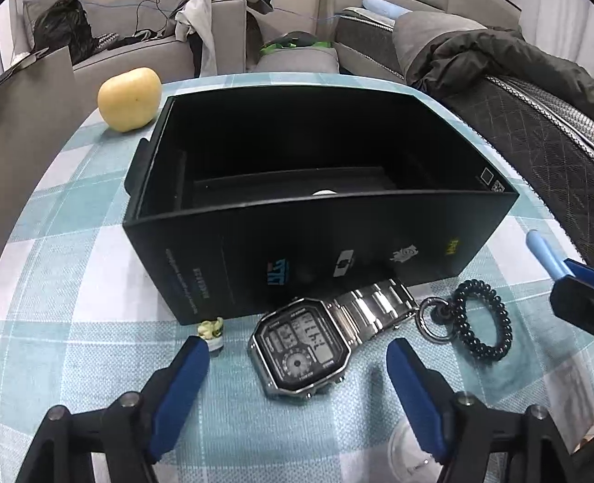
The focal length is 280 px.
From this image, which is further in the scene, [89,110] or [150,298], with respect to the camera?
[89,110]

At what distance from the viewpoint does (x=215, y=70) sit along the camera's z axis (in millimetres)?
1033

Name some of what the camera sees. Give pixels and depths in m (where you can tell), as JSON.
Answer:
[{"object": "open black box", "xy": [310, 216], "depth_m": 0.094}, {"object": "tiny green-white earring", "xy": [211, 329], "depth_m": 0.122}, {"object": "yellow apple", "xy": [130, 98], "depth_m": 0.222}, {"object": "black bead bracelet", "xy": [481, 321]}, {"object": "silver digital watch", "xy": [303, 346], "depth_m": 0.108}, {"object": "dark jacket", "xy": [501, 61]}]

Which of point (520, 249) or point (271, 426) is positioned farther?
point (520, 249)

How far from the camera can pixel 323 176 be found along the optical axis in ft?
0.698

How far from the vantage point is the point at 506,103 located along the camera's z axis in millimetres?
485

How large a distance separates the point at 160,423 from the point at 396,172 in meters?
0.223

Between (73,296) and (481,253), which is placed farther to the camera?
(481,253)

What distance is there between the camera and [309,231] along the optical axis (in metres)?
0.099

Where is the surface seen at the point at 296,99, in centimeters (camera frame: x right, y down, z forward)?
(0.0, -9.5, 16.9)

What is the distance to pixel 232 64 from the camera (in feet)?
3.523

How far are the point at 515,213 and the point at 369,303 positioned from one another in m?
0.230

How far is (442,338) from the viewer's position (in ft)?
0.427

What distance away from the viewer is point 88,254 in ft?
0.492

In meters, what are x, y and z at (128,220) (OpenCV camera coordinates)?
(-0.053, -0.008, 0.077)

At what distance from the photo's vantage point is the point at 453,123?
358 millimetres

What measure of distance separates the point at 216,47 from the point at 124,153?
1076mm

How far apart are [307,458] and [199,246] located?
3.78 inches
